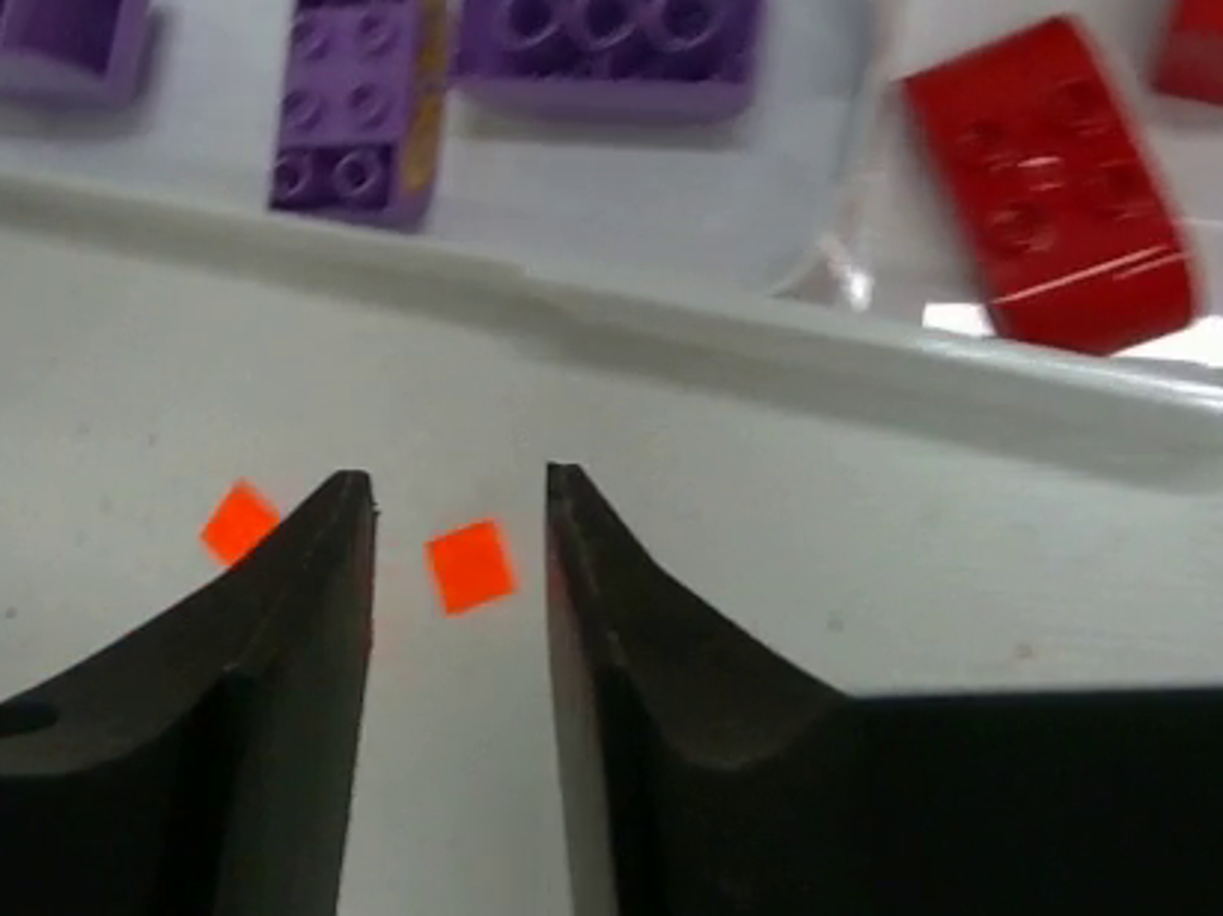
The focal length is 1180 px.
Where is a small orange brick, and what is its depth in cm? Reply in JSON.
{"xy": [471, 563], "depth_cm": 24.8}
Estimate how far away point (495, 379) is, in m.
0.254
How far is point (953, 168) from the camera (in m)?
0.209
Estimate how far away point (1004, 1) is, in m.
0.227
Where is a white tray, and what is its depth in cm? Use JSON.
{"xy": [787, 230], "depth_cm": 23.3}
